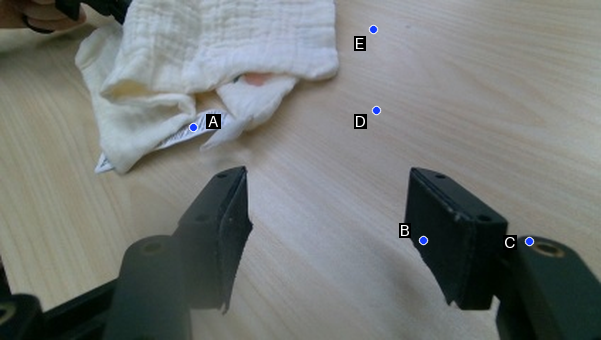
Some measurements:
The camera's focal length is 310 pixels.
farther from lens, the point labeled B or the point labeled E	The point labeled E
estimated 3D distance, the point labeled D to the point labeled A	11.1 centimeters
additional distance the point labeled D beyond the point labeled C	11.1 centimeters
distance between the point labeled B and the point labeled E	18.2 centimeters
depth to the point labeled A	19.2 centimeters
